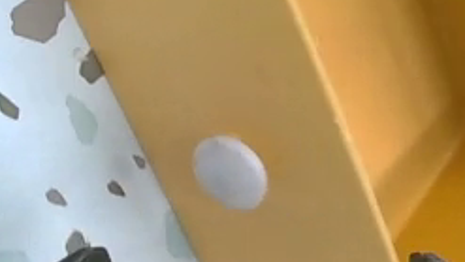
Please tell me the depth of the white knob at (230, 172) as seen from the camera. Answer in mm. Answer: 188 mm
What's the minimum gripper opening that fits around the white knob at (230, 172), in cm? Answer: 2.1 cm
